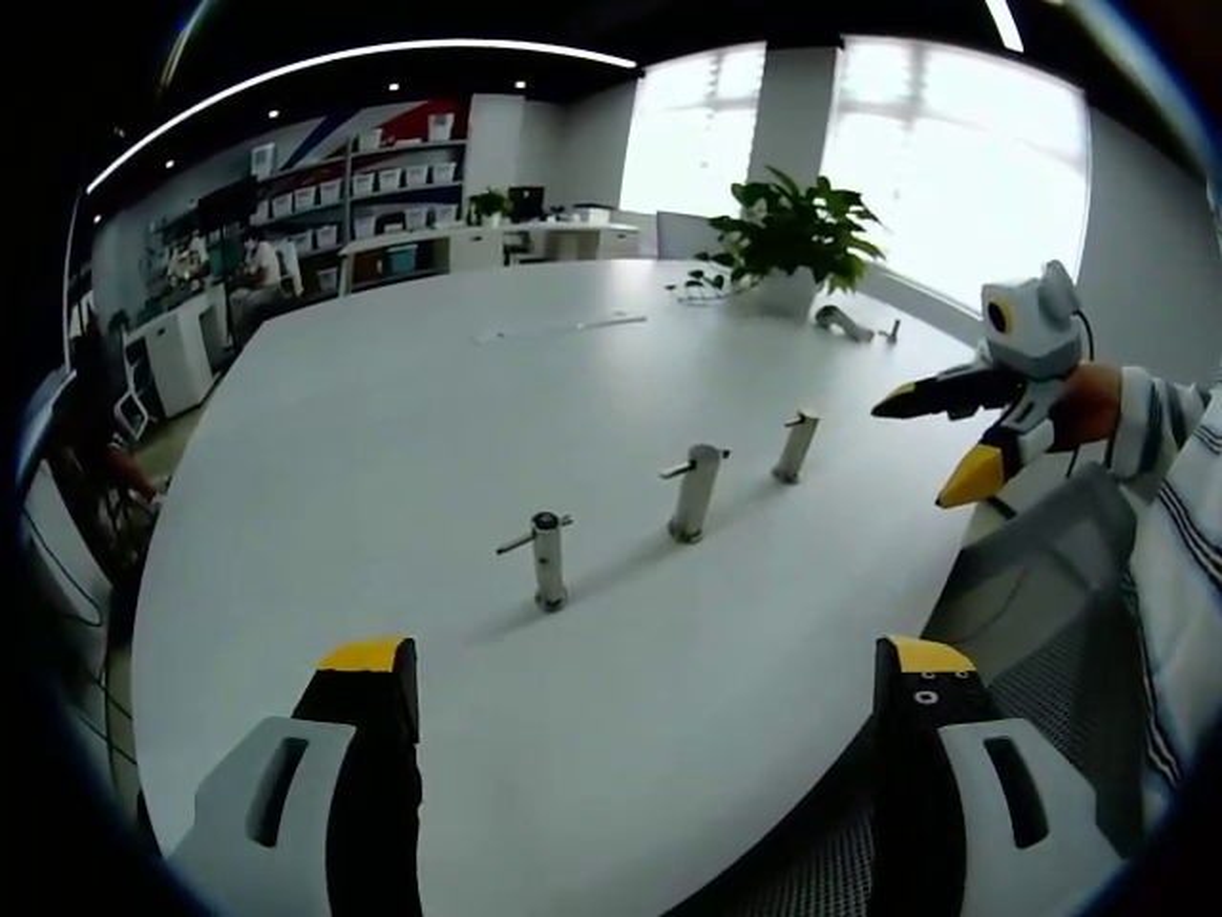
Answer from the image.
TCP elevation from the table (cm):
8.0
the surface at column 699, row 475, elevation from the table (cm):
5.5
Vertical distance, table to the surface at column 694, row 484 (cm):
4.8
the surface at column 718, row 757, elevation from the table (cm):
0.0
